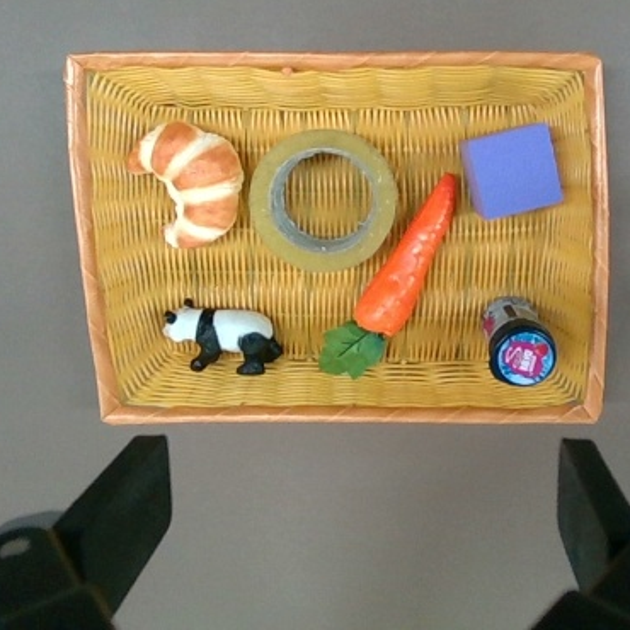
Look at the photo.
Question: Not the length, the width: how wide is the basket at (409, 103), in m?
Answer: 0.278

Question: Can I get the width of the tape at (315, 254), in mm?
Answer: 111

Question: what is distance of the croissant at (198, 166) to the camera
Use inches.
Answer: 19.6

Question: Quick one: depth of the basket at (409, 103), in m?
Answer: 0.533

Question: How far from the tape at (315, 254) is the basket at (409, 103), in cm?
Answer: 14.3

